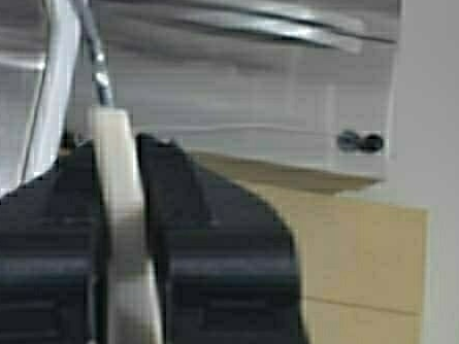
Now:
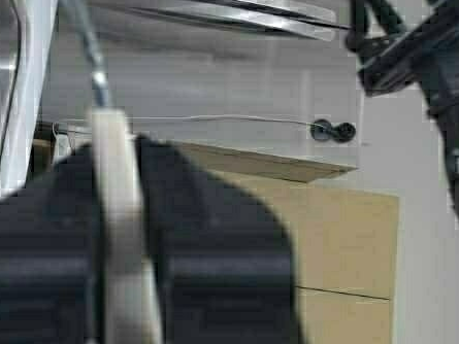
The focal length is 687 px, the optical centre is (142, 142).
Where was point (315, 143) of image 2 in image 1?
[339, 152]
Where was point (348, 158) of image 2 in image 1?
[373, 167]
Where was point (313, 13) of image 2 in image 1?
[337, 22]
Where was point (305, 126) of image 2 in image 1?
[330, 136]
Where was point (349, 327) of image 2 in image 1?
[375, 342]
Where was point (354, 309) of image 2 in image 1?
[380, 324]
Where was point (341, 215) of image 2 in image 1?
[367, 228]
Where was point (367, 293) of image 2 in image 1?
[394, 307]
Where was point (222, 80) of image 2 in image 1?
[246, 90]
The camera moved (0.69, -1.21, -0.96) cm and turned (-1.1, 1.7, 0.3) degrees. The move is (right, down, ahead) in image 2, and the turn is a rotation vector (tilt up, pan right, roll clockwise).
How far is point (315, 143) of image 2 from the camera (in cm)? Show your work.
Same point in image 1: (339, 152)
Lens distortion: small
With the camera's turn undone = (339, 152) rotated by (1.1, -1.7, -0.3) degrees = (317, 138)
Disparity in y = 138 - 143 = -5 px, too small to triangulate
Depth ≈ 194.6 cm
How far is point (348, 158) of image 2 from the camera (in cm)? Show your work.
Same point in image 1: (373, 167)
Lens distortion: small
With the camera's turn undone = (373, 167) rotated by (1.1, -1.7, -0.3) degrees = (351, 152)
Disparity in y = 152 - 158 = -6 px, too small to triangulate
Depth ≈ 194.4 cm
